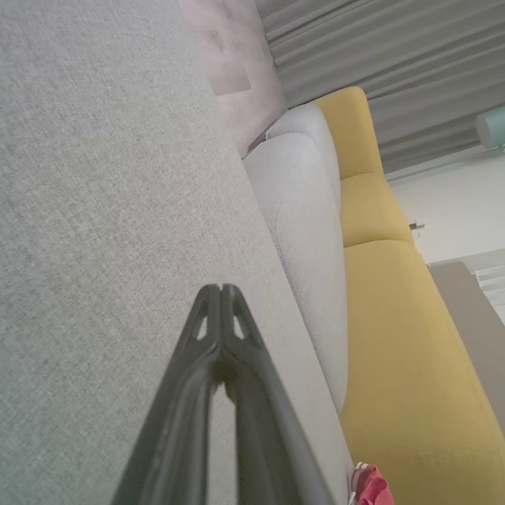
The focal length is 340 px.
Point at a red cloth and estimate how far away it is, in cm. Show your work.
Location: (368, 482)
Opposite edges: (351, 483), (387, 483)
Size in the image = 387 − 351 = 36 px
True size ≈ 4.9 cm
Distance from the camera = focal length × true size / size in the image = 340 × 4.9 / 36 = 46.3 cm
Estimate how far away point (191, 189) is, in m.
0.248
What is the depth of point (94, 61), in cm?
18.7
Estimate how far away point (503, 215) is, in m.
1.981
